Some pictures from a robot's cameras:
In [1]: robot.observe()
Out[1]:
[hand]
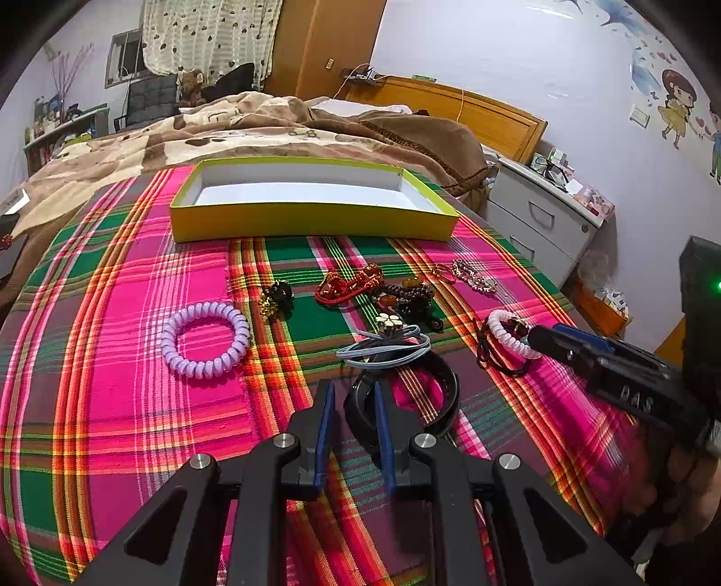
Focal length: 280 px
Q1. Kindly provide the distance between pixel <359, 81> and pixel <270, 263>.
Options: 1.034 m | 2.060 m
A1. 2.060 m

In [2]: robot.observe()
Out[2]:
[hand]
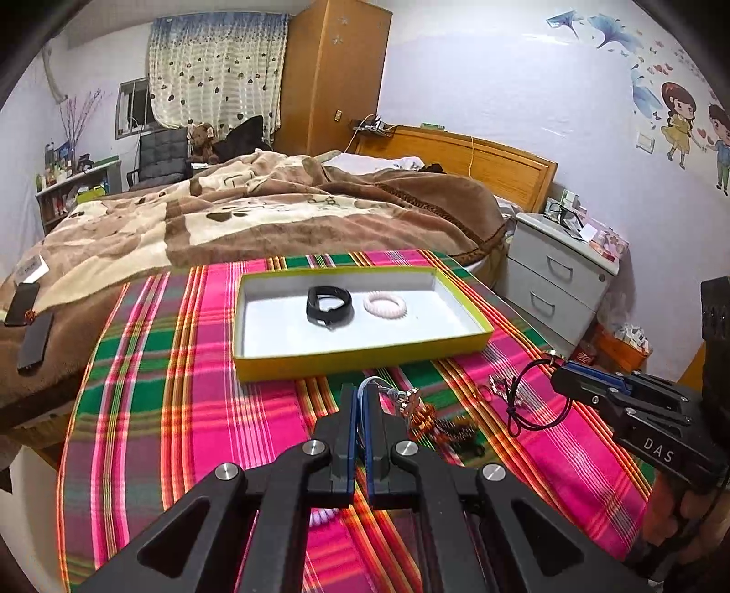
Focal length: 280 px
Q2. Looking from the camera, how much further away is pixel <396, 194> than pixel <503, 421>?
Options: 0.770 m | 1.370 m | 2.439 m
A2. 0.770 m

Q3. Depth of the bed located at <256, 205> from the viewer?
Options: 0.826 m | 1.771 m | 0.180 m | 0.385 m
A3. 0.826 m

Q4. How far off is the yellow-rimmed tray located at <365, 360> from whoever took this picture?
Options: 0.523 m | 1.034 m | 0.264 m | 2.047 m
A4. 0.264 m

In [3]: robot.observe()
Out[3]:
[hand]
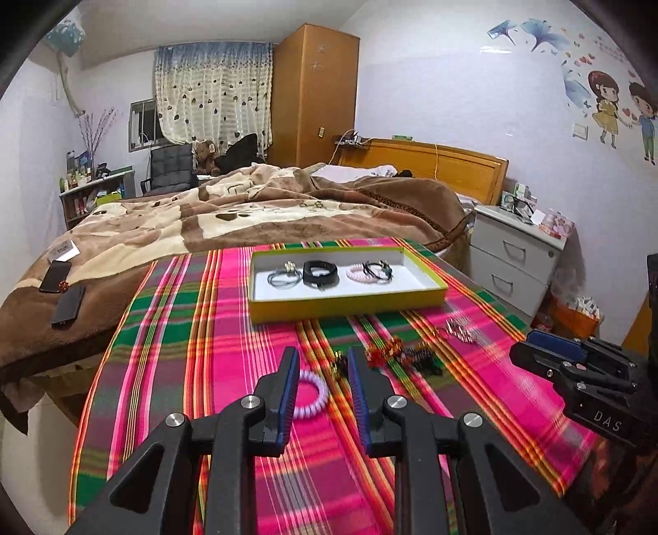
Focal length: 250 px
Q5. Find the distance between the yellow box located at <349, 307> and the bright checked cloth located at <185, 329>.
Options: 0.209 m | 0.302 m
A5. 0.209 m

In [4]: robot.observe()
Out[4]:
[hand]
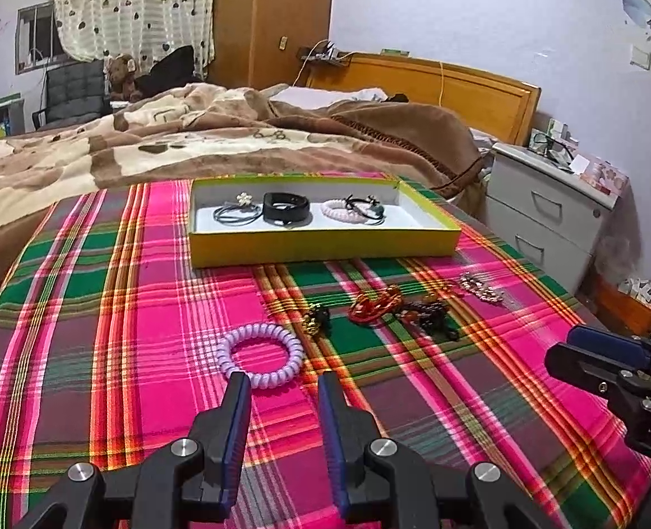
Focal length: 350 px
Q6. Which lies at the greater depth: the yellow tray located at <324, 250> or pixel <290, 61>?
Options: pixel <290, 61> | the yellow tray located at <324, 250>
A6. pixel <290, 61>

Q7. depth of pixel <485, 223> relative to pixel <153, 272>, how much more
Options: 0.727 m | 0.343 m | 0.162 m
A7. 0.727 m

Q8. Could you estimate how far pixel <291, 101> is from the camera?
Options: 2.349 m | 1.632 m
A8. 1.632 m

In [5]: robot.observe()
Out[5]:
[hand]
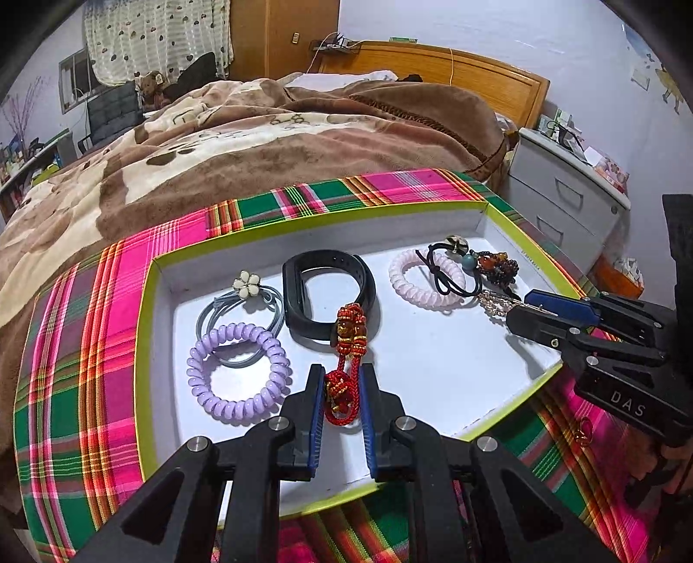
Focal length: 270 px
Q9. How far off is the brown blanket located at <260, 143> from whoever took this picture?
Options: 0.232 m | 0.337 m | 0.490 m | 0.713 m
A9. 0.490 m

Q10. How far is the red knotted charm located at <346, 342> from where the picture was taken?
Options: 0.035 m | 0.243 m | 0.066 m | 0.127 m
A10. 0.127 m

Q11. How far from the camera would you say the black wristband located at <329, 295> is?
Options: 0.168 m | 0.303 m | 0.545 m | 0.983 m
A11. 0.168 m

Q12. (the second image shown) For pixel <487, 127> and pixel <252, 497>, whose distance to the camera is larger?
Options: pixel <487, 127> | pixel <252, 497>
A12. pixel <487, 127>

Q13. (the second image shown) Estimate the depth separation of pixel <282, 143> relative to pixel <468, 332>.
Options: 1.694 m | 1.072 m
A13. 1.694 m

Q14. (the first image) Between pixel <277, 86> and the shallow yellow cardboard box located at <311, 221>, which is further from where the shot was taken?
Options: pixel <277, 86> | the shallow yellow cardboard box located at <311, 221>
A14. pixel <277, 86>

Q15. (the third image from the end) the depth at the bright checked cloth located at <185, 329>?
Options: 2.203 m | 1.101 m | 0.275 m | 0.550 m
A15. 0.275 m

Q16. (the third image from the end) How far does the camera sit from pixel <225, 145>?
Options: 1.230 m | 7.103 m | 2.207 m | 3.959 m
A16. 2.207 m

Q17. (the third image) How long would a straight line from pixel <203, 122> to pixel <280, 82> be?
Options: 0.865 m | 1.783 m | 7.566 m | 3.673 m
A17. 0.865 m

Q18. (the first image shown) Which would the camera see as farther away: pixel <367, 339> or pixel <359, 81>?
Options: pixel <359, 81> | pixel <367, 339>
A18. pixel <359, 81>

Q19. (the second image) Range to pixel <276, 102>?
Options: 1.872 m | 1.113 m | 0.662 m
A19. 1.872 m

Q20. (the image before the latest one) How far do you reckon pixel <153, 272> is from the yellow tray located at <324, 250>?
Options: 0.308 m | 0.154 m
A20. 0.154 m

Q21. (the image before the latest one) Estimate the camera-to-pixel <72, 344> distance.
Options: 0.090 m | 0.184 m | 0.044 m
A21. 0.184 m

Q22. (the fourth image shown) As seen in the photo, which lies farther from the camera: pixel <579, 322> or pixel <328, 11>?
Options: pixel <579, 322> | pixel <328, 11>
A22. pixel <328, 11>

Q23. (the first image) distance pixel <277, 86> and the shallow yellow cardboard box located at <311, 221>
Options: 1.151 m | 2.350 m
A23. 2.350 m

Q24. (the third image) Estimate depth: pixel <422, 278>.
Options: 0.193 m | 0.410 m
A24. 0.410 m

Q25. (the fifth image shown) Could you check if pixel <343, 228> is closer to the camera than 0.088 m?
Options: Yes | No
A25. No

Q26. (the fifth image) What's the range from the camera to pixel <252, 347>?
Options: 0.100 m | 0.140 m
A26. 0.140 m

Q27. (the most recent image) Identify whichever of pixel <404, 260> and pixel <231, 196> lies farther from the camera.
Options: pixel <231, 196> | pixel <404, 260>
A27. pixel <231, 196>

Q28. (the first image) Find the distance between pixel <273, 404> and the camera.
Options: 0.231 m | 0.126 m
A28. 0.126 m

